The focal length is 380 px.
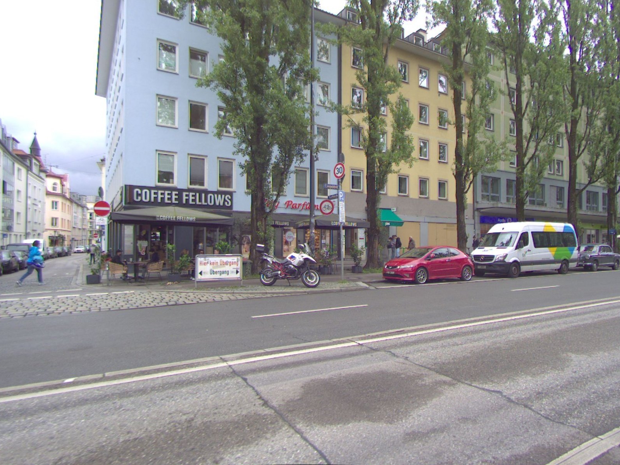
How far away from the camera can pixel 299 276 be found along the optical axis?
12.6 m

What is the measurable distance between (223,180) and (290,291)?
1289 centimetres

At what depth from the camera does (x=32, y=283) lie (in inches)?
538

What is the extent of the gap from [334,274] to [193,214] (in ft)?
19.9

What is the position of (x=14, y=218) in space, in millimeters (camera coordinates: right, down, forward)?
(-37531, -1691, 48209)

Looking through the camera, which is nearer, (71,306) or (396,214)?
(71,306)

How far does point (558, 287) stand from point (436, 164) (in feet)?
69.5

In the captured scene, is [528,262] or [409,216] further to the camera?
[409,216]

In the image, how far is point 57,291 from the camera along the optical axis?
10647 mm

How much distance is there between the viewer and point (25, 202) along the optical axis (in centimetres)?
5406

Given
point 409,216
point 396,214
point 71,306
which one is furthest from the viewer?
point 409,216

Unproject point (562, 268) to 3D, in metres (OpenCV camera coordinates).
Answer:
(13.06, 1.78, 19.78)

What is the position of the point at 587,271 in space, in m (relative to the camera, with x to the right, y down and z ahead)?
(13.37, 1.80, 18.45)

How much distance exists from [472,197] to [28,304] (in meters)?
32.9

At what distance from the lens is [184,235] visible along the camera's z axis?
834 inches

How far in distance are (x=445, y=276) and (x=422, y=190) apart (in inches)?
639

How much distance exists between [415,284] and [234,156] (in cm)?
1391

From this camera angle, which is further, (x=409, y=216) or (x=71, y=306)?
(x=409, y=216)

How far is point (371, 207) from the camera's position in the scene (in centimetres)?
2034

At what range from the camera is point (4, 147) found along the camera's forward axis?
43395mm

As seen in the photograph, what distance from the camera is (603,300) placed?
845 cm

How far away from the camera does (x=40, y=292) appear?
34.9 ft

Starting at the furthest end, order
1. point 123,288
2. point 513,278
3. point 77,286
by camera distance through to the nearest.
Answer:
1. point 513,278
2. point 77,286
3. point 123,288
